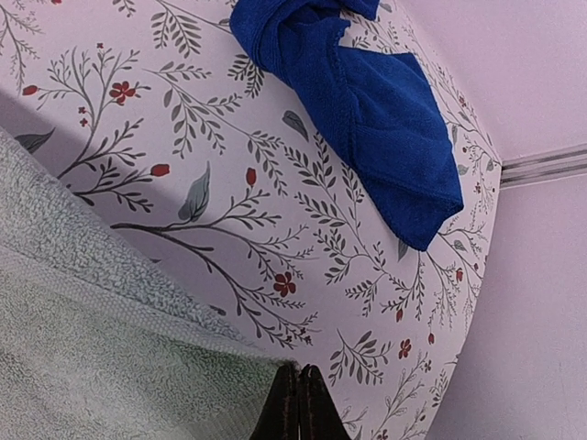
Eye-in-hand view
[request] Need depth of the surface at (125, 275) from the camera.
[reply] 4.5 in
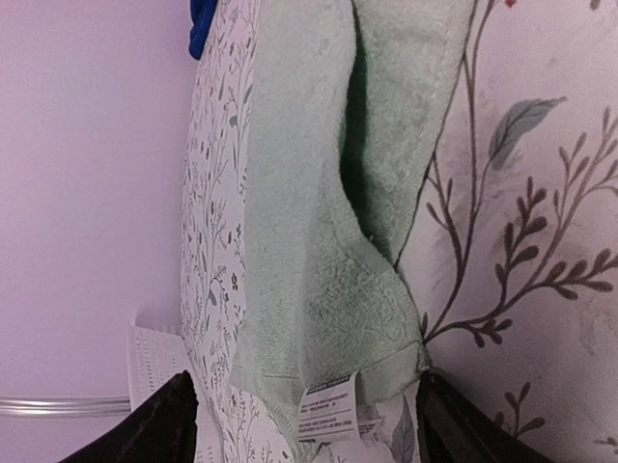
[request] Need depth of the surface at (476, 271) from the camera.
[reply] 3.2 in
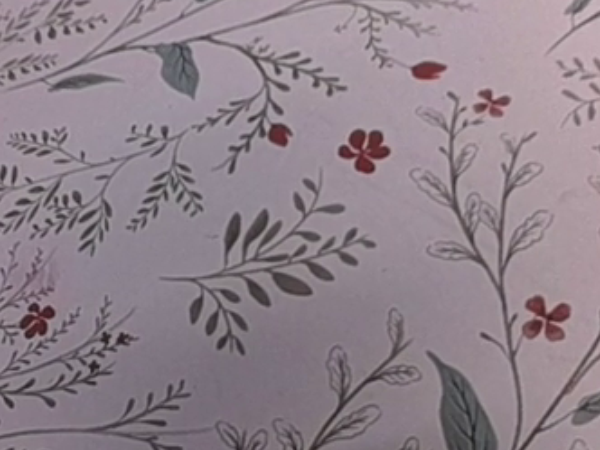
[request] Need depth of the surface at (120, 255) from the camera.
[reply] 8.1 in
